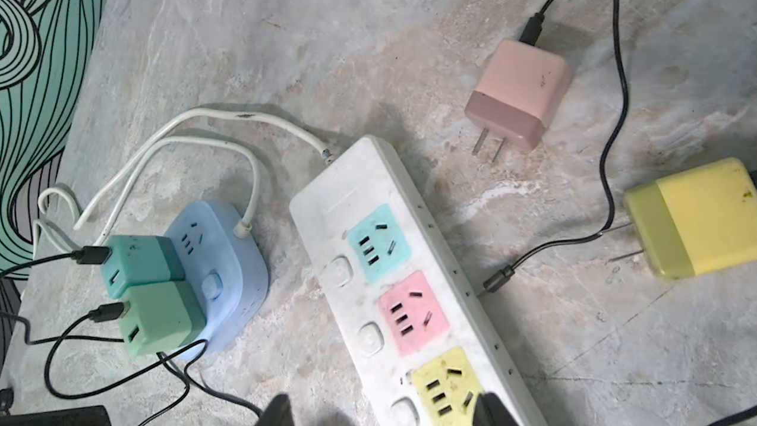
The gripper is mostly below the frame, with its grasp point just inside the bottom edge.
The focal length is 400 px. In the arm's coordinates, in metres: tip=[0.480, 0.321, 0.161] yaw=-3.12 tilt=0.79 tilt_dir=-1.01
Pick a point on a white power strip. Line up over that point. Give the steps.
White power strip: at (352, 207)
Going straight down, the gripper lands at: (494, 338)
Offset right in the picture ~ -0.080 m
Offset up in the picture ~ 0.069 m
Picture right, in the arm's axes = (cos(yaw), sin(yaw)) = (cos(-3.12), sin(-3.12)) = (-1.000, -0.022)
Picture up, in the arm's axes = (-sin(yaw), cos(yaw)) = (0.022, -1.000)
Move = offset right * picture right + offset up * picture up = -0.080 * (-1.000, -0.022) + 0.069 * (0.022, -1.000) = (0.082, -0.067) m
Goal = tip + move = (0.480, 0.321) + (0.082, -0.067) = (0.562, 0.254) m
Distance to move = sqrt(0.082**2 + (-0.067)**2) = 0.106 m
Lined up before the move (within 0.02 m)? 0.106 >= 0.02, so no
